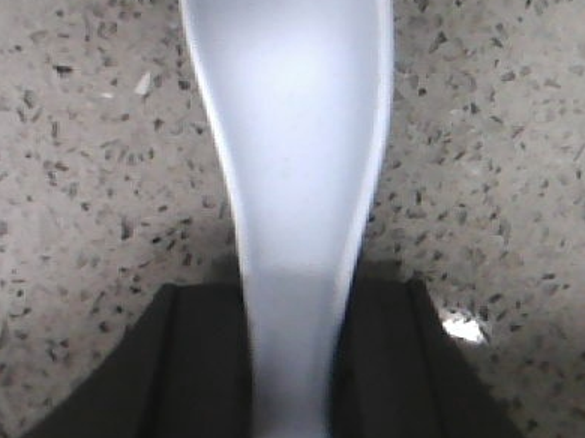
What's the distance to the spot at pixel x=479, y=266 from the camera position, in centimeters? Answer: The camera is 13.7 cm from the spot at pixel x=479, y=266.
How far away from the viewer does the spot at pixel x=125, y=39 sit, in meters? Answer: 0.132 m from the camera.
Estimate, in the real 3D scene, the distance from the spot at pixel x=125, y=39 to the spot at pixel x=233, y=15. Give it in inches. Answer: Estimated: 1.2 in.
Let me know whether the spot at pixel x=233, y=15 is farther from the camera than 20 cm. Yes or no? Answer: no
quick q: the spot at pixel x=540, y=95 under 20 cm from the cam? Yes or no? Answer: yes
